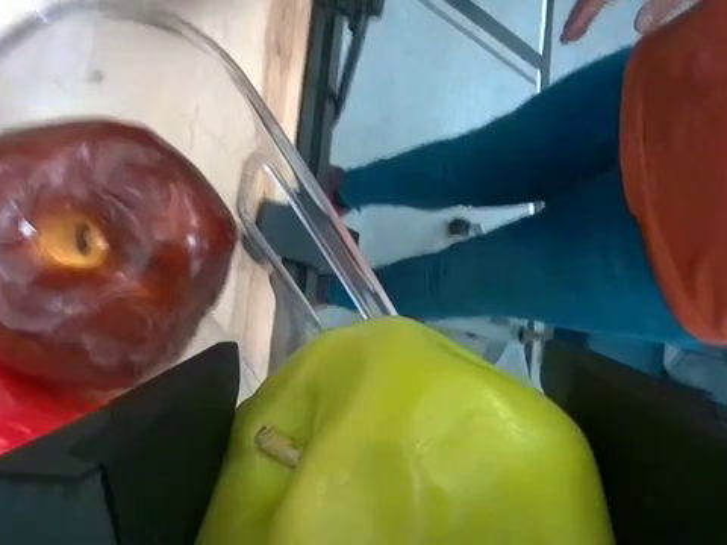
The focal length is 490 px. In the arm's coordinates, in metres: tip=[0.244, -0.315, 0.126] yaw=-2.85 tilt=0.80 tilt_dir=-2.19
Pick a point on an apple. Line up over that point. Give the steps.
Apple: pixel (79, 250)
Where the gripper would land: (184, 347)
Error right in the picture ~ -0.056 m
Error up in the picture ~ 0.027 m
Picture right, in the arm's axes = (cos(yaw), sin(yaw)) = (cos(-2.85), sin(-2.85)) = (-0.958, -0.287)
Picture up, in the arm's axes = (-sin(yaw), cos(yaw)) = (0.287, -0.958)
Move = error right * picture right + error up * picture up = -0.056 * (-0.958, -0.287) + 0.027 * (0.287, -0.958) = (0.061, -0.010) m
Goal = tip + move = (0.244, -0.315) + (0.061, -0.010) = (0.305, -0.325) m
Length of the move = sqrt(0.061**2 + (-0.010)**2) = 0.062 m
Lined up already (within 0.02 m)? 0.062 >= 0.02, so no
